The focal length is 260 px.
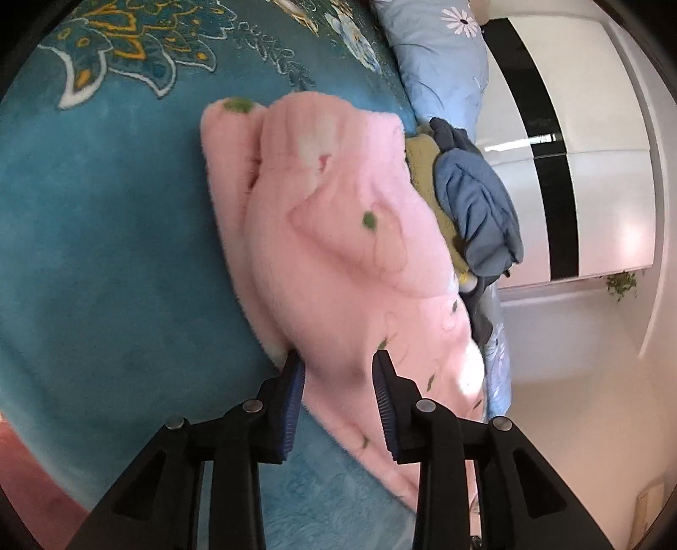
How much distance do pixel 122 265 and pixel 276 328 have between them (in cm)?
6.6

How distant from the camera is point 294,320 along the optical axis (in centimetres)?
9.9

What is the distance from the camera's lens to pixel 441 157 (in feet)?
1.22

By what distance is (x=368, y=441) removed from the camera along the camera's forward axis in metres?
0.14

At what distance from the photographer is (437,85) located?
1.582 feet

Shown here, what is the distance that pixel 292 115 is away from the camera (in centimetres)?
8.7

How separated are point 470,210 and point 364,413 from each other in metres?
0.38

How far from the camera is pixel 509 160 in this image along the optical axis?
51.30 inches

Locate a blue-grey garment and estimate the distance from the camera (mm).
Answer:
[478, 203], 369 mm

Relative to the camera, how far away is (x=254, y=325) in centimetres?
10.7

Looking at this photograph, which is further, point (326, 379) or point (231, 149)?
point (326, 379)

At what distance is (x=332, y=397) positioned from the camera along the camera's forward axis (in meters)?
0.12

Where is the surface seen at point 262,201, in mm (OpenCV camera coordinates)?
(-28, -33, 90)

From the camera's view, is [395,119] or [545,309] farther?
[545,309]

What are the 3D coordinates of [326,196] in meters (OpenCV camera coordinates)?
(-0.004, -0.039, 0.102)

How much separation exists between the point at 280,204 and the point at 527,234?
6.835 ft

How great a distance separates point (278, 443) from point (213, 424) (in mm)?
23

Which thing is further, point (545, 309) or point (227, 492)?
point (545, 309)

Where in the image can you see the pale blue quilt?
(444,55)
